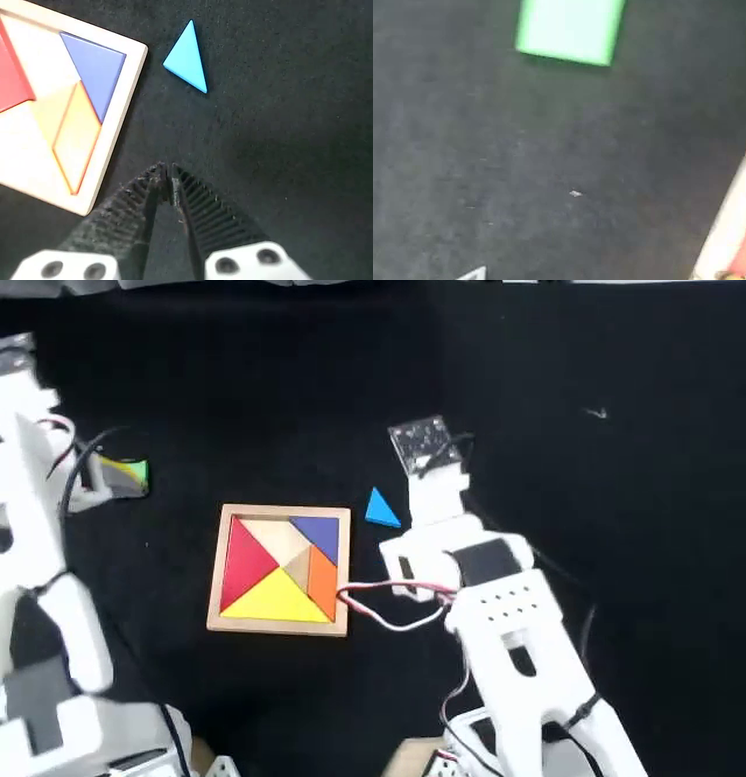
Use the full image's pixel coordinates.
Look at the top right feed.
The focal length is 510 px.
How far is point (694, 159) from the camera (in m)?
0.22
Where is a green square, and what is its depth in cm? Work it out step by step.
Pixel: (573, 10)
Opposite edges: (521, 3), (620, 20)
Apparent span = sqrt((620 - 521)**2 + (20 - 3)**2) = 100 px
True span ~ 3.9 cm
Depth = focal length * true span / apparent span = 510 * 3.9 / 100 = 19.9 cm
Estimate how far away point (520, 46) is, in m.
0.20
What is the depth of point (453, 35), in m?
0.20
